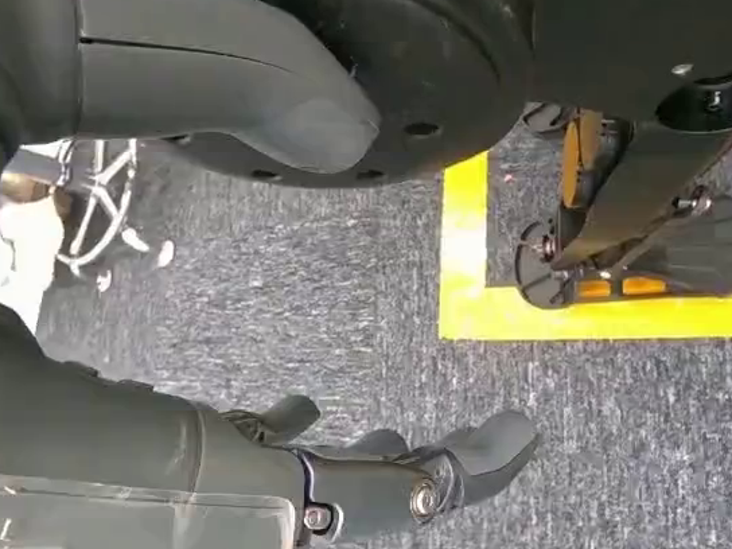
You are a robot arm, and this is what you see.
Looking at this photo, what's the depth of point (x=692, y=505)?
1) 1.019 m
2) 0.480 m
2
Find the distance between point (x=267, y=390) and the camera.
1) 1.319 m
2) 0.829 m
2
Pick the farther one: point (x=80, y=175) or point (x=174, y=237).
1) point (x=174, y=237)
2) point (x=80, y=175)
2
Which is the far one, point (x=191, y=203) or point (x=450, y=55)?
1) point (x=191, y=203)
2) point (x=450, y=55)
1
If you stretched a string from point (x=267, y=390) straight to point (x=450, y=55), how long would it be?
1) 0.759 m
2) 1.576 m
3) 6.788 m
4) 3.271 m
1
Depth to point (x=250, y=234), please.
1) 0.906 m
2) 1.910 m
1
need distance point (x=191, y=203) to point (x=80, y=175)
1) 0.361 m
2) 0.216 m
1
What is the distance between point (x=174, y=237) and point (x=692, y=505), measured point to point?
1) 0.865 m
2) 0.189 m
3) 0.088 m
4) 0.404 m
1
